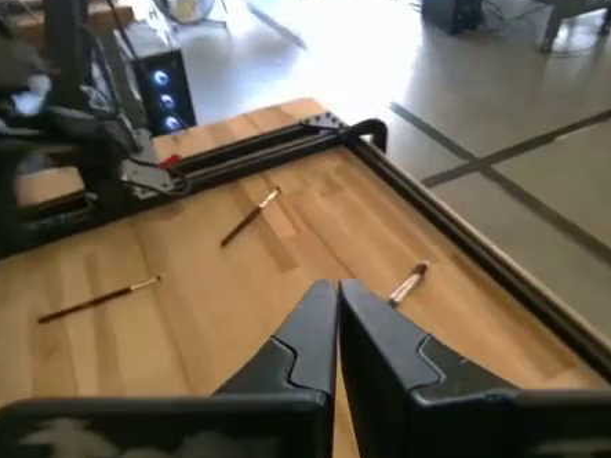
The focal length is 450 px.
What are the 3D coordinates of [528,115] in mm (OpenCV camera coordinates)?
(1210, -617, 2426)

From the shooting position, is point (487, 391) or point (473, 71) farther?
point (473, 71)

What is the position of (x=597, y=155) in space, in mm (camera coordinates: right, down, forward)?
(1393, -352, 2132)

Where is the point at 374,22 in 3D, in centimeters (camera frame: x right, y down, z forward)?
(54.7, -164.0, 354.5)

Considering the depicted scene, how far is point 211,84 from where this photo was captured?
2878mm

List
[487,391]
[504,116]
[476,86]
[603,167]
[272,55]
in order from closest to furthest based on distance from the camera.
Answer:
1. [487,391]
2. [603,167]
3. [504,116]
4. [476,86]
5. [272,55]

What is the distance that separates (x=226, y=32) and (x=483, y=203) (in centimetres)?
259.1

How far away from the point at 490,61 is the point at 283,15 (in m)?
1.77

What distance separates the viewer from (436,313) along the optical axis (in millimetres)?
488

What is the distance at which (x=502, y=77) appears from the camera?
276.9 cm

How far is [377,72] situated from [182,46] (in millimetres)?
1548

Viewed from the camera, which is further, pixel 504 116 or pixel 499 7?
pixel 499 7

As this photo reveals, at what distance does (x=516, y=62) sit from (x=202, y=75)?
2.08m

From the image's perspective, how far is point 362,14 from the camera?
12.194ft

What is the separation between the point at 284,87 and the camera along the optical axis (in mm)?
2793

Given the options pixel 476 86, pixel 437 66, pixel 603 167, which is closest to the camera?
pixel 603 167

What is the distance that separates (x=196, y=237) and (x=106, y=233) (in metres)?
0.13

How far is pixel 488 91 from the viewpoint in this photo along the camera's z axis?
104.11 inches

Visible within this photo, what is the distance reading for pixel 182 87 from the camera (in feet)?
7.06

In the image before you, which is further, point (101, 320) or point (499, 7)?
point (499, 7)

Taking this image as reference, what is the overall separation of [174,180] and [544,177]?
1879 millimetres

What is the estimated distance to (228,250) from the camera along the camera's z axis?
57.1 cm

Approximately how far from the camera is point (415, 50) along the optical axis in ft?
10.27
